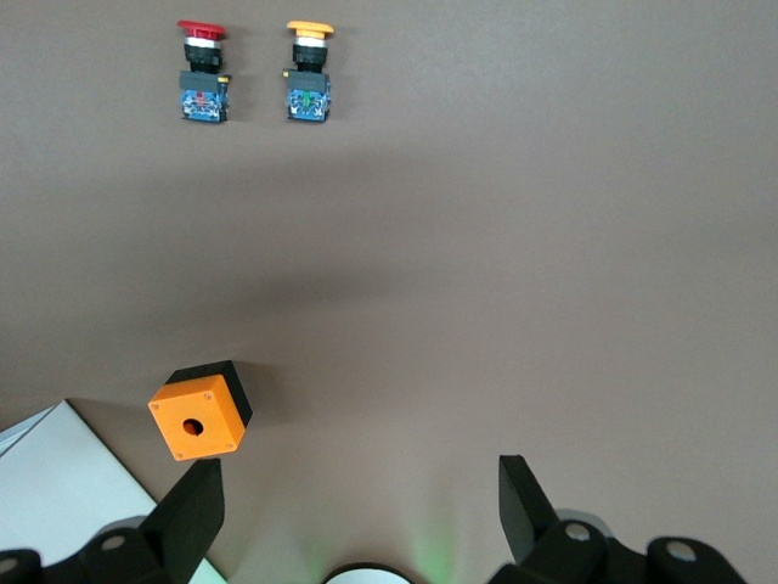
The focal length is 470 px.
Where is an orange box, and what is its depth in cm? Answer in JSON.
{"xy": [198, 406], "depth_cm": 48.4}
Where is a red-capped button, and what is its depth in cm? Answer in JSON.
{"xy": [201, 73], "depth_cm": 39.9}
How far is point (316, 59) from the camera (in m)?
0.397
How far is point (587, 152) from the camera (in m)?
0.448
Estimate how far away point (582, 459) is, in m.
0.585
